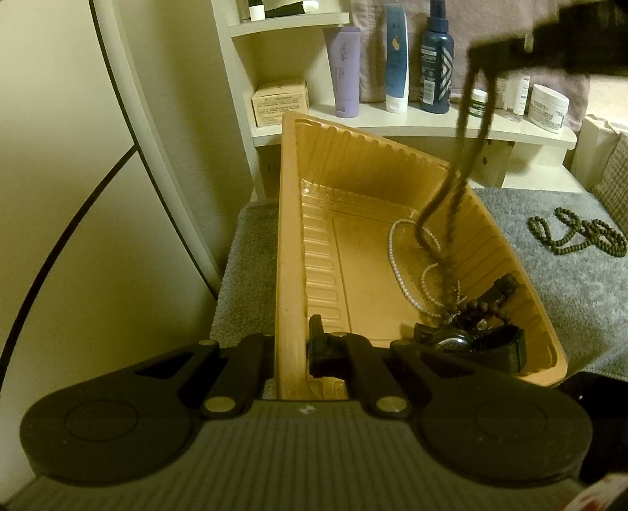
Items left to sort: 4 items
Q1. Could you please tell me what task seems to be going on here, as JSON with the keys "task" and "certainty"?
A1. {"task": "moving beaded strands into or out of a plastic tray", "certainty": "medium"}

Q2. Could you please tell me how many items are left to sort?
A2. 4 items

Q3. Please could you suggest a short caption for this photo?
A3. Gripper beside a tray of accessories

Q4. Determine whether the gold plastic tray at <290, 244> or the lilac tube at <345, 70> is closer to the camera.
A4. The gold plastic tray, it seems.

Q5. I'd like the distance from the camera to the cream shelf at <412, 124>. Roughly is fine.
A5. Around 12 in.

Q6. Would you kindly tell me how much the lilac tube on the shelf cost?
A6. I'm sorry, but the photo can't show what the tube cost.

